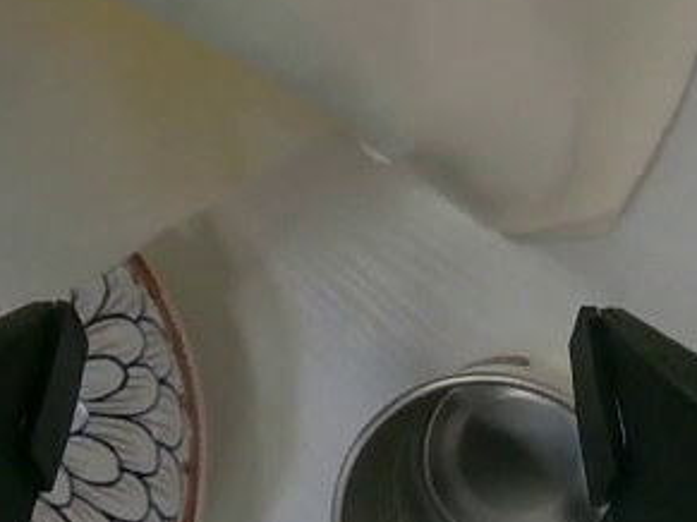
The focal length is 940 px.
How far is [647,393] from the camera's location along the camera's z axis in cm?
12.0

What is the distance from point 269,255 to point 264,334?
0.03 metres

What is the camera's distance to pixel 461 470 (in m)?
0.30

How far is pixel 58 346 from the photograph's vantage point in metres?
0.15

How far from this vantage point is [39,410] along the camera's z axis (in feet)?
0.46

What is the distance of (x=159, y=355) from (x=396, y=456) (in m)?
0.10

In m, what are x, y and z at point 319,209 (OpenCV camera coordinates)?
(-0.010, -0.017, 0.313)

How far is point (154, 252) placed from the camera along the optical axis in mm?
333

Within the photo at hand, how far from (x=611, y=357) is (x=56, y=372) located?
0.08 m

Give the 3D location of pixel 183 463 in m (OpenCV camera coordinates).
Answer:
(-0.053, 0.064, 0.304)

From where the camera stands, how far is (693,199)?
0.28 metres

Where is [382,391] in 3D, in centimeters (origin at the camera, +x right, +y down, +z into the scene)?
(1.1, 4.3, 31.4)

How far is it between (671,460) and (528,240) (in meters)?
0.19

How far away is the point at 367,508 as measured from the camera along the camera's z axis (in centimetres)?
24.4

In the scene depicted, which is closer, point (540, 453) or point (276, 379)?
point (540, 453)

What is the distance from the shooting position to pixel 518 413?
294 mm

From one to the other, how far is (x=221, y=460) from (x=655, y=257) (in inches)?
6.32

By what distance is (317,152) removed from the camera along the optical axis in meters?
0.31

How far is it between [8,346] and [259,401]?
0.20 meters
